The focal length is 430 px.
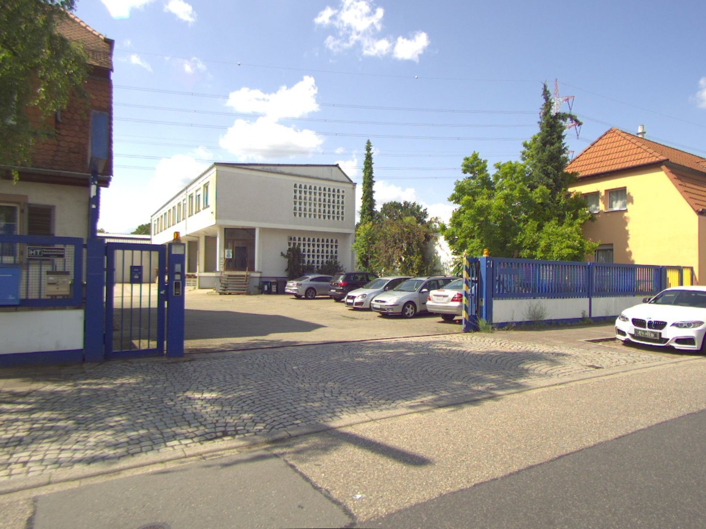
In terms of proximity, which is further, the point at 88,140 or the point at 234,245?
the point at 234,245

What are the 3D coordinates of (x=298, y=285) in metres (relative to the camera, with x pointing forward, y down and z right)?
(25.75, 1.23, -3.29)

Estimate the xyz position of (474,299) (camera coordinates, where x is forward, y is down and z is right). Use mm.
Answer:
(11782, 900, 3228)

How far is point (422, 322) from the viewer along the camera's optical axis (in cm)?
1371

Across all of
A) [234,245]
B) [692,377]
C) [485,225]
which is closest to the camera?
[692,377]

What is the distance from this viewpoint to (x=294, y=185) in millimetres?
32117

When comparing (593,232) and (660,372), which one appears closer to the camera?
(660,372)

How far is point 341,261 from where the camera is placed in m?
35.4

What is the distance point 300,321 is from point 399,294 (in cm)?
415

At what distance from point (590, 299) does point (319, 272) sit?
821 inches

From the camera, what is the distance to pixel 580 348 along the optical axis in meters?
9.10

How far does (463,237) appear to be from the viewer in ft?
65.2

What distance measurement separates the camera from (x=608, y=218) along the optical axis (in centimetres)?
2086

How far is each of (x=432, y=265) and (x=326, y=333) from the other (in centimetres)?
1734

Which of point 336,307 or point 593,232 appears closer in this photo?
point 336,307

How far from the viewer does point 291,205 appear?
32.0 m

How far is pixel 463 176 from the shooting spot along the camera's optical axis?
71.9 feet

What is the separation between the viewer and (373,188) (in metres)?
32.8

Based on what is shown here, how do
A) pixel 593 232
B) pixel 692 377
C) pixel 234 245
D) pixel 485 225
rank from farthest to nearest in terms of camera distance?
pixel 234 245
pixel 593 232
pixel 485 225
pixel 692 377

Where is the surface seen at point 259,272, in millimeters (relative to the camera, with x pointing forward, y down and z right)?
(31080, 579, -6814)

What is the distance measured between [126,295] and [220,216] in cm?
2266

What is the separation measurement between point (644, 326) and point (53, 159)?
1399cm

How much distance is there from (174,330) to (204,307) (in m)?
11.5
